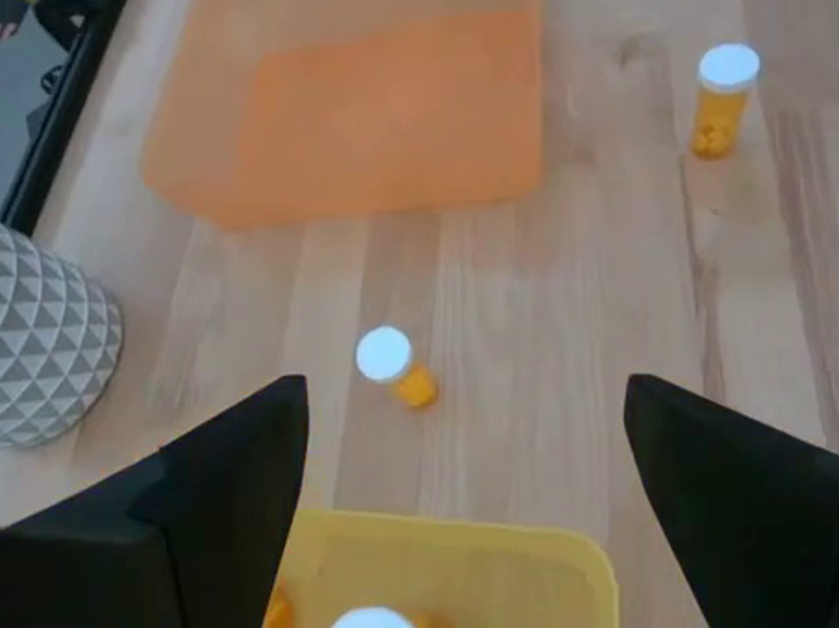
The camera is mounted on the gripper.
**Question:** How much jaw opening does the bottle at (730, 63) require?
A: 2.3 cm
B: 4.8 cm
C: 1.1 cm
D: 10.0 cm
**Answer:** A

